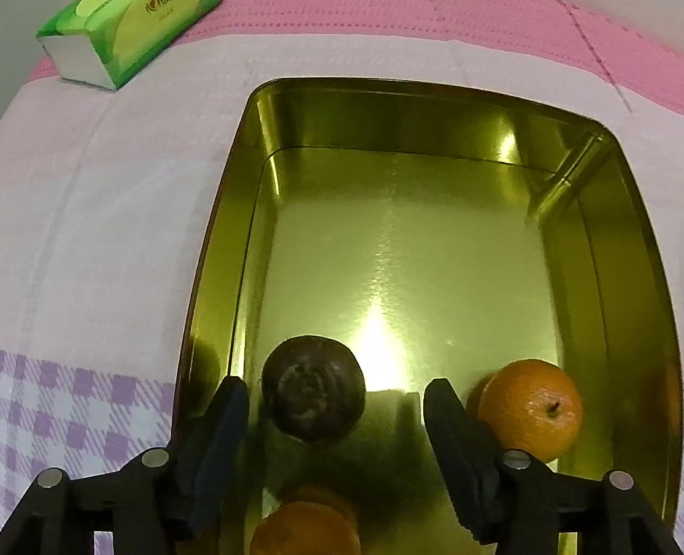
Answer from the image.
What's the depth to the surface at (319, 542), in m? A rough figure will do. 0.10 m
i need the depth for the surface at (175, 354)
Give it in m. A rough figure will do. 0.15 m
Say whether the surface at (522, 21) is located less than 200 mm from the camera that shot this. no
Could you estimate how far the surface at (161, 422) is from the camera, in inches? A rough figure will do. 5 in
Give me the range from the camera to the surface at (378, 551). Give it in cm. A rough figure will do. 12 cm
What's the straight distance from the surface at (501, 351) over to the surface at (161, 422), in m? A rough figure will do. 0.15 m
